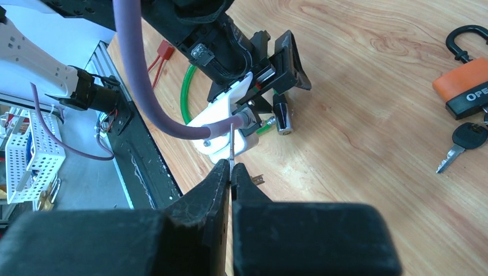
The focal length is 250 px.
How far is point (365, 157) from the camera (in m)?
0.276
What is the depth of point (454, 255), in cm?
21.8
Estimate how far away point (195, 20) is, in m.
0.199
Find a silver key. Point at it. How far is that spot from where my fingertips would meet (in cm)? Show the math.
Where the fingertips would meet: pixel (231, 166), depth ~ 14.9 cm
Silver key: pixel (456, 149), depth ~ 23.0 cm
Forward = object depth - fingertip depth = 23.0 - 14.9 = 8.1 cm
Right of the fingertips ~ 20.9 cm
Down from the fingertips ~ -0.6 cm
Total distance = sqrt(forward**2 + right**2 + down**2) = sqrt(8.1**2 + 20.9**2 + (-0.6)**2) = 22.4 cm
